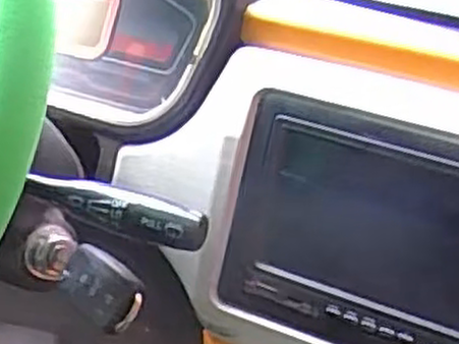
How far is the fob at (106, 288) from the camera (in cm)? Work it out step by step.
Edges: (67, 263), (137, 316)
True size ≈ 4.8 cm
Apparent size = √((137 − 67)² + (316 − 263)²) = 88 px
Focal length ≈ 790 px
Depth = focal length × true size ÷ apparent size = 790 × 4.8 ÷ 88 = 43.1 cm
